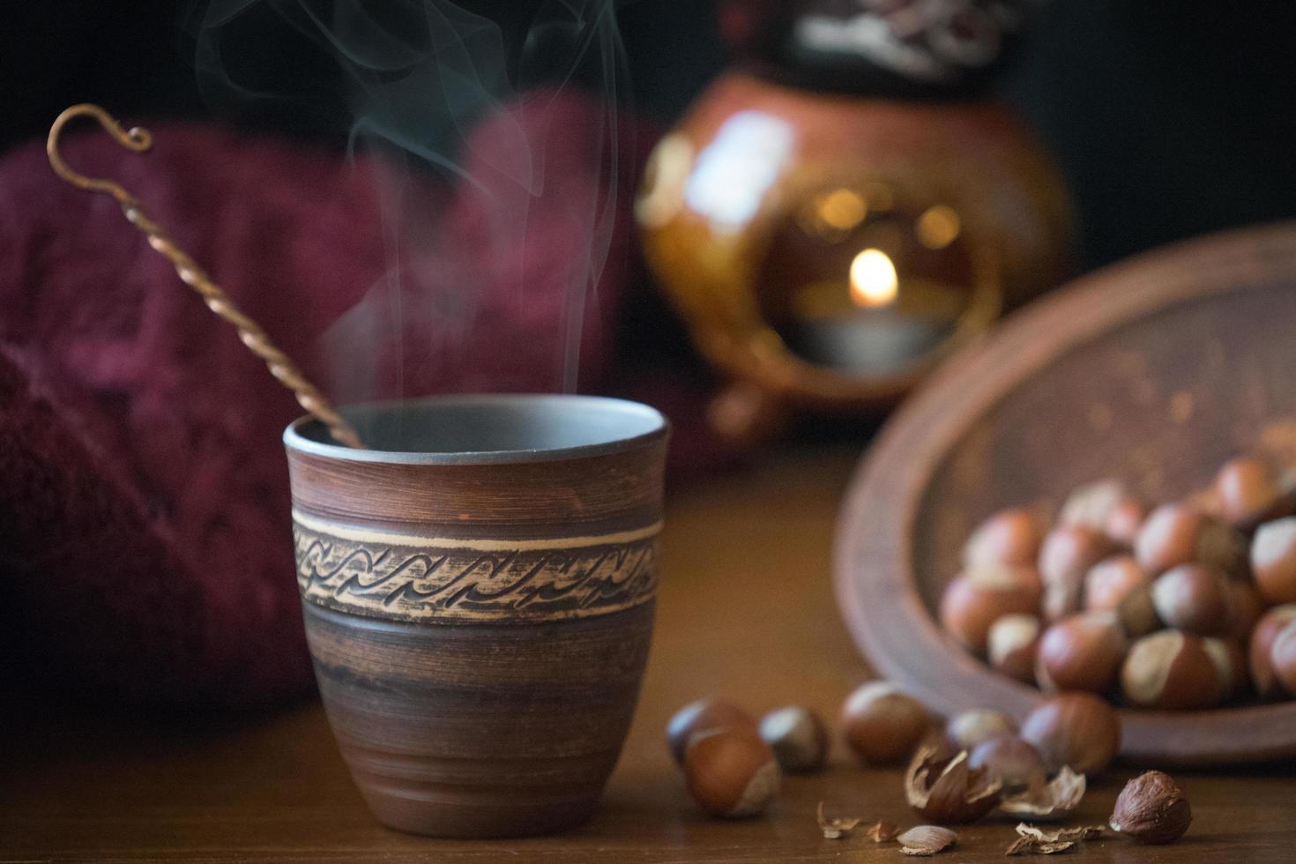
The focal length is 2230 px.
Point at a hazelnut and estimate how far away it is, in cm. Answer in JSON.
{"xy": [1188, 541], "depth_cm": 50.8}
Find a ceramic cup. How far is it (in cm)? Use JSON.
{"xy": [479, 601], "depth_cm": 41.9}
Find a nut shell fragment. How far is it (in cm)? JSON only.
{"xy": [950, 788], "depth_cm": 44.4}
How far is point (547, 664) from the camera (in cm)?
42.4
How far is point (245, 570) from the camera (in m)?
0.502
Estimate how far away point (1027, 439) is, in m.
0.618
